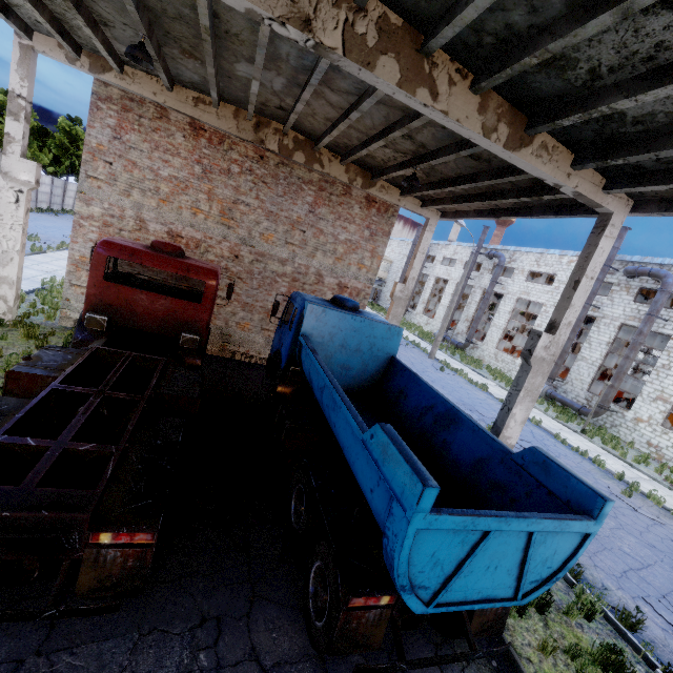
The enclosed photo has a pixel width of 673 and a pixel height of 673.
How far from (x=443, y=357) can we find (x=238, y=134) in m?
23.7

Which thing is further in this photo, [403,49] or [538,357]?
[538,357]

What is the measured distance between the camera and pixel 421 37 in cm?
489

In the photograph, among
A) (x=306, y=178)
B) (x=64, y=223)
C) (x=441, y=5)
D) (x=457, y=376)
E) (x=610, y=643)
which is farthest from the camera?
(x=64, y=223)

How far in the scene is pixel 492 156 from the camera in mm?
7602

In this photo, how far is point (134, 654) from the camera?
12.8 ft

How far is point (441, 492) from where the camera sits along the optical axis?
5.71m

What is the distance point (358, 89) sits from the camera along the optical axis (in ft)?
23.5

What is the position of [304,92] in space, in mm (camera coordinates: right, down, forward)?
(-722, -5503, 7574)

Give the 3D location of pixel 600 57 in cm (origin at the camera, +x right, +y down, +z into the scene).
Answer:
(329, -348, 419)

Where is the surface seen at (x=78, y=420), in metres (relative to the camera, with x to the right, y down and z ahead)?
(-3.71, 1.20, 4.84)

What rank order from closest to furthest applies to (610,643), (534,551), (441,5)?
1. (534,551)
2. (441,5)
3. (610,643)

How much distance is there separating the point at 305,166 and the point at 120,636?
12247 millimetres

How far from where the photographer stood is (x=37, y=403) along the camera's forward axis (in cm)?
495

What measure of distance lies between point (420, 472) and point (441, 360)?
23.8 metres

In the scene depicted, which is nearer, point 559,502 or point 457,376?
point 559,502

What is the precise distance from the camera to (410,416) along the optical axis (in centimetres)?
756

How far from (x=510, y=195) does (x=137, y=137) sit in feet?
36.7

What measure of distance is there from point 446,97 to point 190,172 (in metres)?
8.99

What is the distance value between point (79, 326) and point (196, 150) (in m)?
6.71

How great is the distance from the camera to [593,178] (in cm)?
648

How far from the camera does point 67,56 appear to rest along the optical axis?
29.3 ft
